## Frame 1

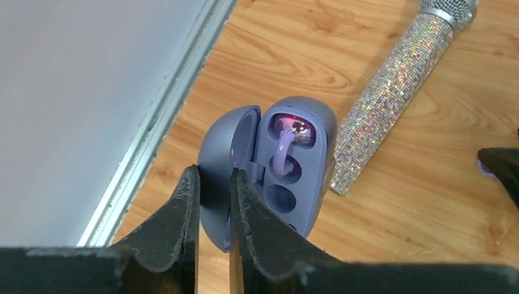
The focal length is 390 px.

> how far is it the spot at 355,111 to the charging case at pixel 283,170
The distance from the spot at 355,111 to the charging case at pixel 283,170 is 23.5 centimeters.
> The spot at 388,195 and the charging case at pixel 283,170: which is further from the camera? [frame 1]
Of the spot at 388,195 and the charging case at pixel 283,170, the one farther from the camera is the spot at 388,195.
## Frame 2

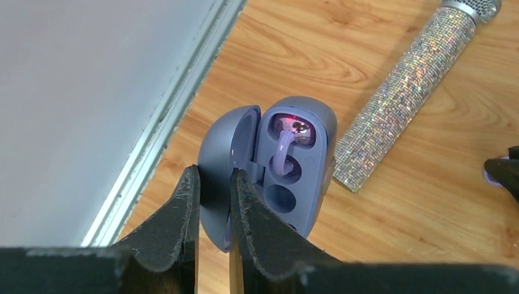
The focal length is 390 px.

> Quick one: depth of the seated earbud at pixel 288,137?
In camera coordinates, the seated earbud at pixel 288,137 has a depth of 14.0 centimeters.
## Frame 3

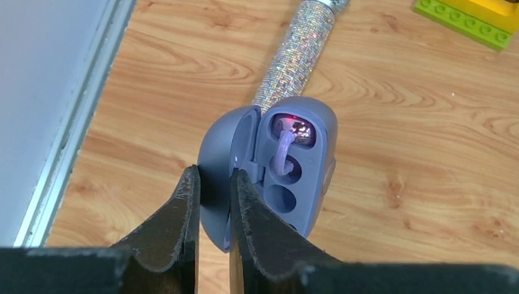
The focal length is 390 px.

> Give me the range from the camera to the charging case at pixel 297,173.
The estimated depth of the charging case at pixel 297,173 from the camera is 15.1 centimeters.
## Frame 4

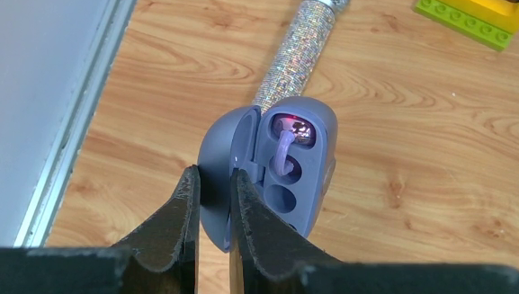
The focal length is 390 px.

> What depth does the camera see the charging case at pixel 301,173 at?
The charging case at pixel 301,173 is at a depth of 14.8 centimeters.
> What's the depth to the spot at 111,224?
In this image, the depth of the spot at 111,224 is roughly 38.6 centimeters.
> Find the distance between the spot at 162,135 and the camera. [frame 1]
From where the picture was taken, the spot at 162,135 is about 43.8 centimeters away.
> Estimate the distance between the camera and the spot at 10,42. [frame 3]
The spot at 10,42 has a depth from the camera of 34.7 centimeters.
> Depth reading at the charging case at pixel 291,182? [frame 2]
The picture puts the charging case at pixel 291,182 at a depth of 15.0 centimeters.
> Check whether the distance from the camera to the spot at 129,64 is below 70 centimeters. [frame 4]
yes
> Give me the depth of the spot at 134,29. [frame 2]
The camera sees the spot at 134,29 at a depth of 38.6 centimeters.
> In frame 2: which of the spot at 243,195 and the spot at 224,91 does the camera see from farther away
Looking at the spot at 243,195 and the spot at 224,91, the one further back is the spot at 224,91.
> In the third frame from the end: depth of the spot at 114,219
The spot at 114,219 sits 42.4 centimeters from the camera.
